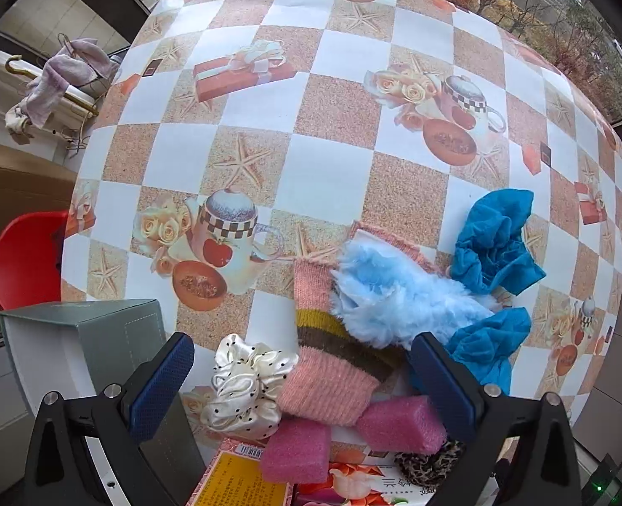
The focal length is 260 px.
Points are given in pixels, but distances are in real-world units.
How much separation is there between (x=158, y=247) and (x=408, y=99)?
0.253 metres

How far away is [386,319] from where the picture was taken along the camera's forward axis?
12.7 cm

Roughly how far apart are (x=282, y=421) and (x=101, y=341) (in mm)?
150

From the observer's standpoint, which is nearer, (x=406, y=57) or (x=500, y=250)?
(x=500, y=250)

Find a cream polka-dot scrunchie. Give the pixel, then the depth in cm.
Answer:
(244, 386), 13.9 cm

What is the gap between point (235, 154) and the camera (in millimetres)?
194

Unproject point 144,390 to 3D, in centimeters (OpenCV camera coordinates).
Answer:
(-5.6, 4.6, 6.4)

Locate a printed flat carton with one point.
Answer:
[265,487]

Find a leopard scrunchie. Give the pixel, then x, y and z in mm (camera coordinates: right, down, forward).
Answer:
(429, 464), at (102, 174, 144)

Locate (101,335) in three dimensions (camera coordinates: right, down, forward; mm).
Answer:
(-137, 54, 122)

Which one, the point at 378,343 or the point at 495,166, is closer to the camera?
the point at 378,343

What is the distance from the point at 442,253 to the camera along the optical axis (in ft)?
0.612

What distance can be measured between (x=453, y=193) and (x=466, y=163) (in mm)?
32

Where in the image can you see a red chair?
(26, 260)

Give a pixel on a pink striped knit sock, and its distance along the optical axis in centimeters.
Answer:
(329, 353), 16.4 centimeters

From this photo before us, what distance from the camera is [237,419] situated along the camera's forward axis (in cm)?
13.6

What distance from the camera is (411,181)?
0.187m

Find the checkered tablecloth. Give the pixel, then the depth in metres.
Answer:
(308,142), 0.190 metres

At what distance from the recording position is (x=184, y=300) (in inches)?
7.85

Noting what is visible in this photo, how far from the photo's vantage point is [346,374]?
0.166 meters

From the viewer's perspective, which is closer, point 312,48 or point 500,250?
point 500,250

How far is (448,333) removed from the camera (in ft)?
0.434

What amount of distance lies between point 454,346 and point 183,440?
258 mm
